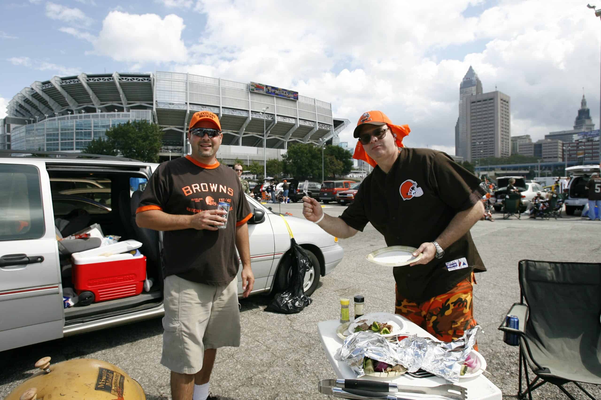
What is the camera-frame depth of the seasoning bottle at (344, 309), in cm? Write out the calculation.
Edges: (344, 298), (344, 322)
Physical span parallel to the image plane ~ 15.1 cm
Span in the image = 322 - 298 = 24 px
Focal length ~ 340 px
Distance from the camera = focal length * physical span / span in the image = 340 * 15.1 / 24 = 213.9 cm
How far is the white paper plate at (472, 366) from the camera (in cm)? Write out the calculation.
Edges: (477, 351), (460, 379)
Physical span parallel to the image plane ~ 14.0 cm
Span in the image = sqrt((477 - 460)**2 + (379 - 351)**2) = 33 px
Distance from the camera = focal length * physical span / span in the image = 340 * 14.0 / 33 = 144.2 cm
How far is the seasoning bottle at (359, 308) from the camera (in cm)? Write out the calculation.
Edges: (355, 295), (355, 319)
Physical span parallel to the image plane ~ 15.1 cm
Span in the image = 319 - 295 = 24 px
Distance from the camera = focal length * physical span / span in the image = 340 * 15.1 / 24 = 213.9 cm
